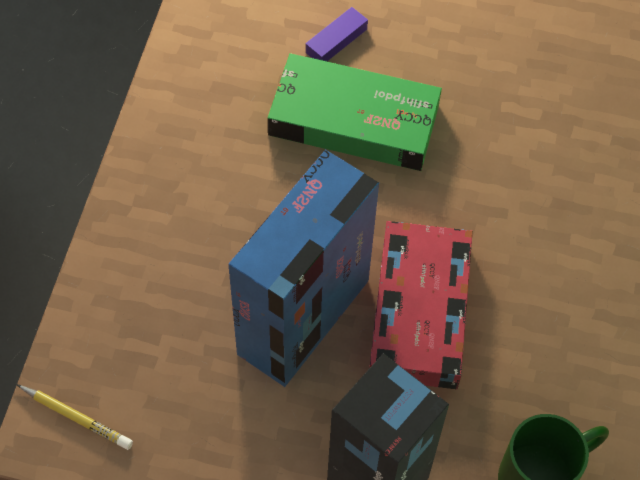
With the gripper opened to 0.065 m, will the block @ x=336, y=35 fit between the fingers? yep
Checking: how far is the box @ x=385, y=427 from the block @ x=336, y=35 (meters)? ~0.59 m
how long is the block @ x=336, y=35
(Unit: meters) ~0.08 m
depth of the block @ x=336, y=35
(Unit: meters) ~1.57 m
